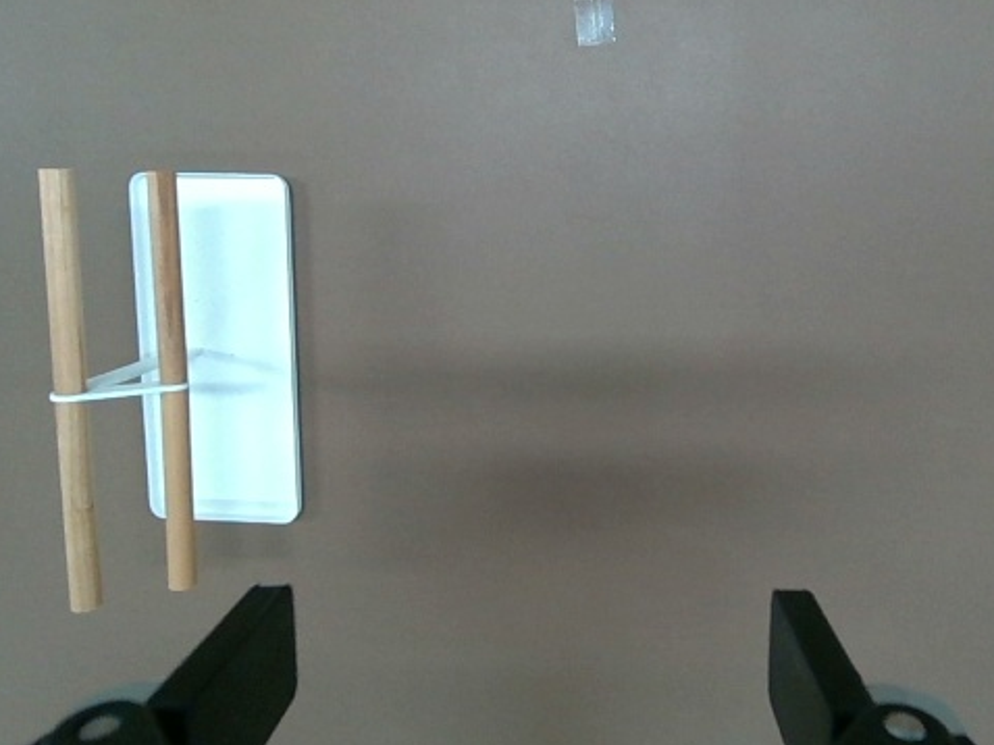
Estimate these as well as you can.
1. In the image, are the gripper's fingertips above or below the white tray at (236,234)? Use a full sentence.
The gripper's fingertips appear below the white tray at (236,234) in the image.
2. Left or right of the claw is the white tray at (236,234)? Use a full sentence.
For alignment with the white tray at (236,234), the direction of travel is left.
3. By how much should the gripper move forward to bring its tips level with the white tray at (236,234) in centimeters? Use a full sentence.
For the fingertips to be even with the white tray at (236,234), the arm must advance 38.0 centimeters.
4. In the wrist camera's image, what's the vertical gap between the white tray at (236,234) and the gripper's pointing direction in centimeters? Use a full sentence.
In tool coordinates, the vertical delta from the gripper's pointing axis to the white tray at (236,234) is 7.3 centimeters up.
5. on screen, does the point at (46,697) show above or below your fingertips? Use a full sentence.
The point at (46,697) appears below the fingertips in the shot.
